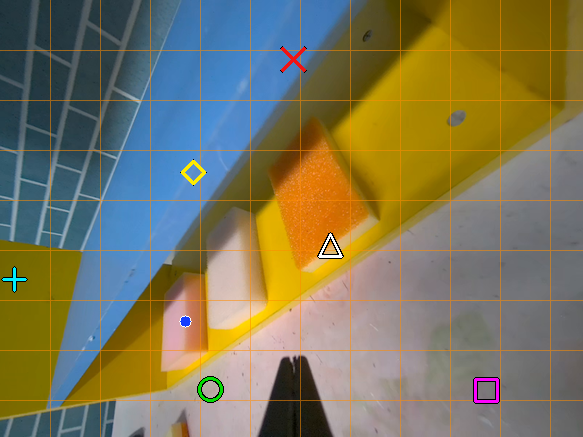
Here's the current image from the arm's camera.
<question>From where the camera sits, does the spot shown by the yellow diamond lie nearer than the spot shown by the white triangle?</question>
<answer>yes</answer>
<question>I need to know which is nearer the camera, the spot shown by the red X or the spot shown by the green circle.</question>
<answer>The spot shown by the red X is nearer.</answer>
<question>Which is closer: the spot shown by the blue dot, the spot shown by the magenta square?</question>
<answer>Closer: the spot shown by the magenta square</answer>
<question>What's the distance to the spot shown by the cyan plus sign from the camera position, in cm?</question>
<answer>I'd say 31.8 cm.</answer>
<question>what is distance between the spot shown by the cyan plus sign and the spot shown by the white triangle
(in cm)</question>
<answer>The distance is about 41.9 cm.</answer>
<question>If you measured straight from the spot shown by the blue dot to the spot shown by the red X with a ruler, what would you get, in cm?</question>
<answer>Best guess: 30.5 cm.</answer>
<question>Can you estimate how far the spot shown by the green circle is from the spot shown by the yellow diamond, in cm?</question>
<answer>Roughly 29.6 cm.</answer>
